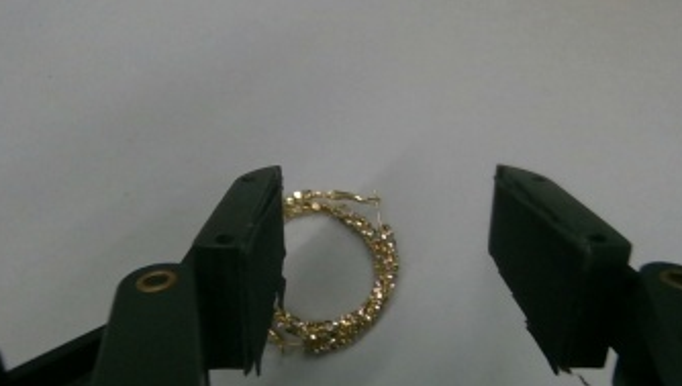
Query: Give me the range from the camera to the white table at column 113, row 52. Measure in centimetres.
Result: 16.3
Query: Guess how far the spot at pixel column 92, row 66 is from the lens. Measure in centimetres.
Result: 15.9
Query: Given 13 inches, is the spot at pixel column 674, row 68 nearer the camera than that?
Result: yes
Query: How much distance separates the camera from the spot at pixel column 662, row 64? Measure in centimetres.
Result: 17.6
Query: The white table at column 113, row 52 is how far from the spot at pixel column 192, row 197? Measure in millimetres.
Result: 69
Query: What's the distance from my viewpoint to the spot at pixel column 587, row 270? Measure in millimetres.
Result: 69
